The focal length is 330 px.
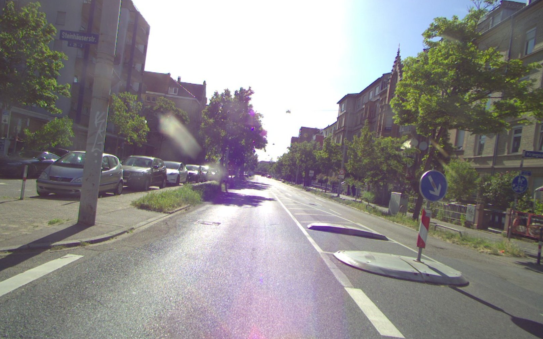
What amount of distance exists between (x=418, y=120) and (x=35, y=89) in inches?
836

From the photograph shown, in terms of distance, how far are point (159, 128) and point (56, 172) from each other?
40.6m

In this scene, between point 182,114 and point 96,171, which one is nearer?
point 96,171

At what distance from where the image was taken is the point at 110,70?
21.4 ft

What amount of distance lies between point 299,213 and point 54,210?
9.46 m

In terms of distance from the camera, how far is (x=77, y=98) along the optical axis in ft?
115

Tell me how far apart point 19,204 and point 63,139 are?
14588 millimetres

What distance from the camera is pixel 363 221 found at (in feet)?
51.0

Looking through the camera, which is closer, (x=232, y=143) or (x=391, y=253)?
(x=391, y=253)

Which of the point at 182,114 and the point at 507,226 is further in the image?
the point at 182,114

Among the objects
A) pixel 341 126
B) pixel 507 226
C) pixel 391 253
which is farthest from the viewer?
pixel 341 126

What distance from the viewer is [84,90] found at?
33804mm

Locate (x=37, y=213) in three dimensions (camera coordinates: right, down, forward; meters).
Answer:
(-5.18, 0.93, 7.08)

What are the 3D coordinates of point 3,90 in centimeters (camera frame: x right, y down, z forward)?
(-1639, -469, 1961)

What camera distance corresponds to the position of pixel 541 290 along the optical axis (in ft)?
22.1

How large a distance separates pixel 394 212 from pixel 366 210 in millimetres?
2709

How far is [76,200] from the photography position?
32.1ft

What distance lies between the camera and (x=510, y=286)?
22.0 feet

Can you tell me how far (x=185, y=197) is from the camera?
13.7 m

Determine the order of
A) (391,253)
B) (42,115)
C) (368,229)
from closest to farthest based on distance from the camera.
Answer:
1. (391,253)
2. (368,229)
3. (42,115)

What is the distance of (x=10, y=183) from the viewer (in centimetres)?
1305

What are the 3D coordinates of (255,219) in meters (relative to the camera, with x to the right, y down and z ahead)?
(-0.53, 1.58, 10.80)

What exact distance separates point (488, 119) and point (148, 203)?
14.1 meters
